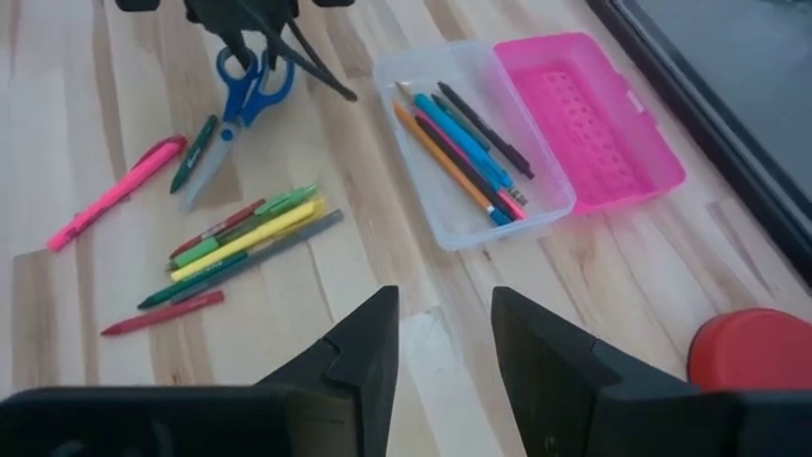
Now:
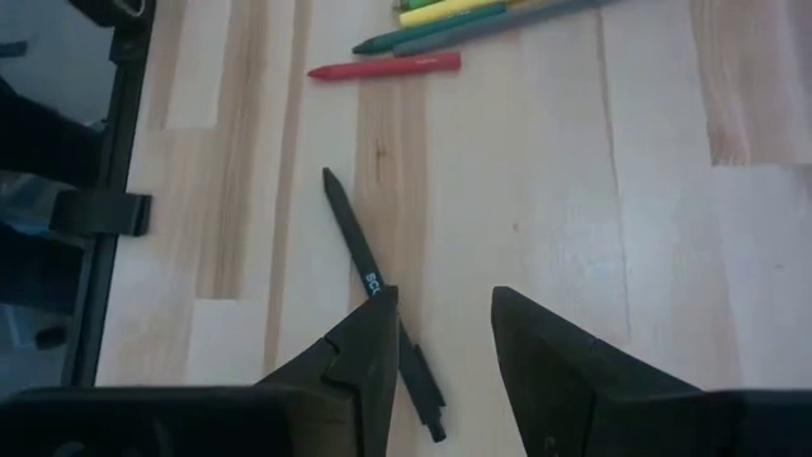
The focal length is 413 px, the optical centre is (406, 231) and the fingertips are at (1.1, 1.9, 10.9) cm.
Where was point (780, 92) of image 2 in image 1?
[415, 267]
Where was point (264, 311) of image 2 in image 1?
out of view
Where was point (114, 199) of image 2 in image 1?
out of view
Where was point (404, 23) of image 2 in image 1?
[175, 279]
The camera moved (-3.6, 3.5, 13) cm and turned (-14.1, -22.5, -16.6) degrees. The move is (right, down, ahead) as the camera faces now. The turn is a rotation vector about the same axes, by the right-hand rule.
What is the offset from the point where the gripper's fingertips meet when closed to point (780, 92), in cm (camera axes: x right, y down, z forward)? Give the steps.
In image 1: (415, 267)
Lens distortion: small
Without the rotation = (415, 267) rotated by (14.1, 22.5, 16.6) degrees = (590, 190)
Shift in x = 590 − 780 = -190 px
Pixels from centre = 590 − 406 = 184 px
Depth = (focal length × move right − pixels from centre × move ahead) / shift = (413 × (-3.6) − 184 × 13) / (-190) = (-1486.8 − 2392) / (-190) = -3878.8 / (-190) = 20.4 cm
Right of the camera ≈ 18.7 cm
Down from the camera ≈ -7.0 cm
Offset = (right, down, depth) − fingertips = (18.7, -7.0, 20.4) − (1.1, 1.9, 10.9) = (17.6, -8.9, 9.5) cm
Would the fingertips close on that exact spot? no
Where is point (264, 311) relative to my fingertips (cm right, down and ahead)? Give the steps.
In image 1: out of view, so can't triangulate
Depth ≈ 21.6 cm
Right of the camera = (x − centre x) × depth / focal length = (264 − 406) × 21.6 / 413 = -7.4 cm
Down from the camera = (y − centre y) × depth / focal length = (311 − 231) × 21.6 / 413 = 4.2 cm
Offset = (right, down, depth) − fingertips = (-7.4, 4.2, 21.6) − (1.1, 1.9, 10.9) = (-8.5, 2.3, 10.7) cm
Would the fingertips close on that exact spot? no
